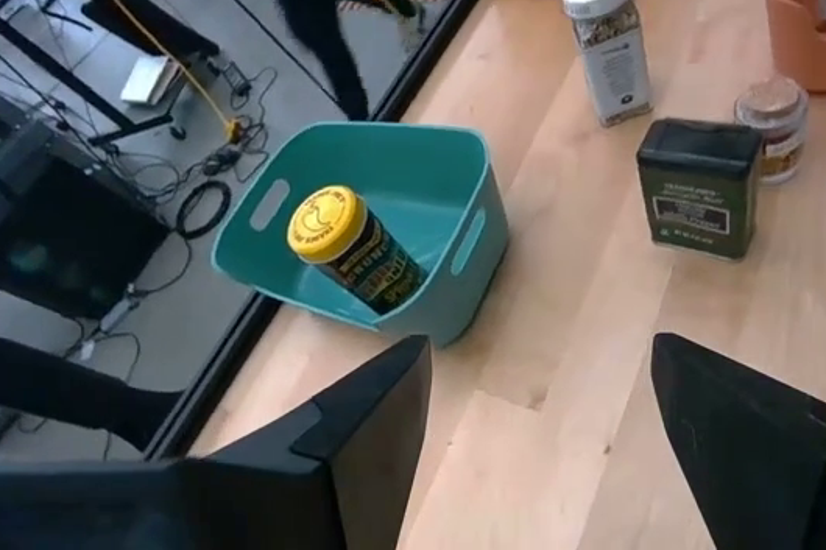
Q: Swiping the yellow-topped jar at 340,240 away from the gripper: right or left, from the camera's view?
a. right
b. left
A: b
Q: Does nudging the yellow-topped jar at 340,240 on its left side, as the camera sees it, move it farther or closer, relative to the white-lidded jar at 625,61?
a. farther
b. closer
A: b
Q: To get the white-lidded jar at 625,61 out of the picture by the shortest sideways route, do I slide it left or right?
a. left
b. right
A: b
